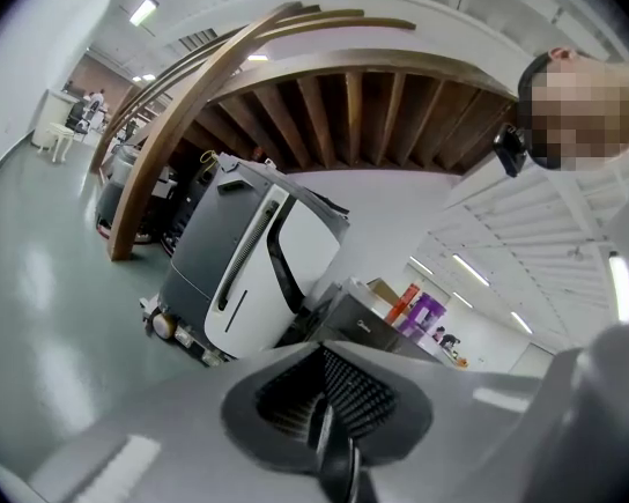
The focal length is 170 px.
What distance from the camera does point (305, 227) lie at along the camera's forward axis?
669 mm

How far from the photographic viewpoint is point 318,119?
1.14 metres

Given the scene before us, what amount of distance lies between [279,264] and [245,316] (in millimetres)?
273

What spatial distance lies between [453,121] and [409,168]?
77.0 centimetres

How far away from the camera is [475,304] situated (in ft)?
14.71

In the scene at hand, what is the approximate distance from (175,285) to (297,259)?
0.61 metres

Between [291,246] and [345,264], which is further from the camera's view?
[345,264]

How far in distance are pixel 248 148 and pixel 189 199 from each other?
769 mm

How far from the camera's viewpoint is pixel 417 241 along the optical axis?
1744mm

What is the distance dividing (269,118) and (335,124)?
0.53 m

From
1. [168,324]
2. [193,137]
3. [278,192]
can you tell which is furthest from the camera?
[193,137]

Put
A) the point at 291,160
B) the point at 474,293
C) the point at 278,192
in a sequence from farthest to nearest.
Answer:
the point at 474,293 > the point at 291,160 > the point at 278,192

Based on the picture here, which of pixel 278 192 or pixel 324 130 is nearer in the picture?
pixel 278 192

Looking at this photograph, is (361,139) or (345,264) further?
(345,264)

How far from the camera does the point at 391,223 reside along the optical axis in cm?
177.6

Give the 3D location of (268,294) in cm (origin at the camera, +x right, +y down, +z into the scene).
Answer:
(-18.6, 17.3, 68.2)

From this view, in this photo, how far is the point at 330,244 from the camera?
0.72 meters

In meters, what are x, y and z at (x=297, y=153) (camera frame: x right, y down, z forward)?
(-0.167, -0.979, 1.603)

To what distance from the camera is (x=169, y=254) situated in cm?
132.6

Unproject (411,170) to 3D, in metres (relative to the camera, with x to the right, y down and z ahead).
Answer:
(1.062, -0.902, 1.689)

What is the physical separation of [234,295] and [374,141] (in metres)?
1.61

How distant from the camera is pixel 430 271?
5184mm

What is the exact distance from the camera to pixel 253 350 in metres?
0.73
